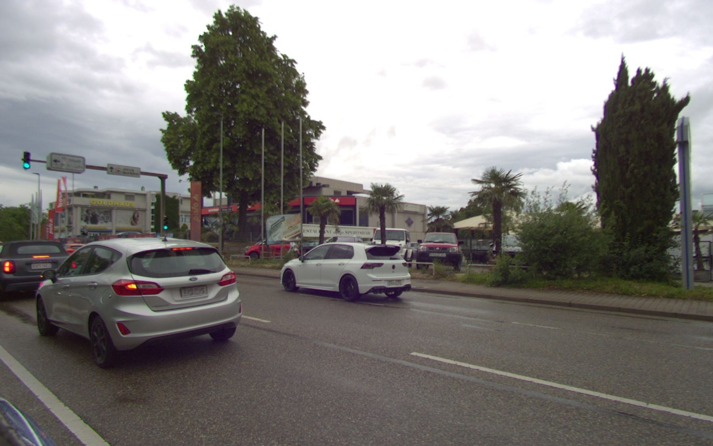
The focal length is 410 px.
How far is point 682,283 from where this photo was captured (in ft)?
40.0

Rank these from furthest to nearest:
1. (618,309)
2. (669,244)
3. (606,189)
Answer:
(606,189) → (669,244) → (618,309)

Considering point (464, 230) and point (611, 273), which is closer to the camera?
point (611, 273)

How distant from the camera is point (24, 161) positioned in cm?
2063

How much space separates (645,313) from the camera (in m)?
8.83

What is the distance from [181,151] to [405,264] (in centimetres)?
2548

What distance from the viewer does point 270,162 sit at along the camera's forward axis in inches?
1140

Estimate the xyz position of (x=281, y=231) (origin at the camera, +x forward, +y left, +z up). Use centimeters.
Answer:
(2140, 395, -42)

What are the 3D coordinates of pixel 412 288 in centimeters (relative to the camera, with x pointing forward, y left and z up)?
(938, -128, -145)

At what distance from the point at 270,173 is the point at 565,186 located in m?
21.0

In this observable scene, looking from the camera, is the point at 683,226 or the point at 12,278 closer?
the point at 12,278

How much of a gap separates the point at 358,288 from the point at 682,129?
968 cm

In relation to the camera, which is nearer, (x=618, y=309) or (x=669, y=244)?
(x=618, y=309)

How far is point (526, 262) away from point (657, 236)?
395 centimetres

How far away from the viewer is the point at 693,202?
11116 mm

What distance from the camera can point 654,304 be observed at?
30.5 ft

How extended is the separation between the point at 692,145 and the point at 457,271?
818 centimetres

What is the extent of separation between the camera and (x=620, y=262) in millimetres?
13116

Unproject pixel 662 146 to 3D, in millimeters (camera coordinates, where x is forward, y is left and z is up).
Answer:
(12809, -9552, 2324)

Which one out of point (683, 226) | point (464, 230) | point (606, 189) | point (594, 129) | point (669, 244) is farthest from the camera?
point (464, 230)

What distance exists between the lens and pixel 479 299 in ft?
35.7

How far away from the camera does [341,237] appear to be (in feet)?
107

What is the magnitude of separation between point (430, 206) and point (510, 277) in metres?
15.7
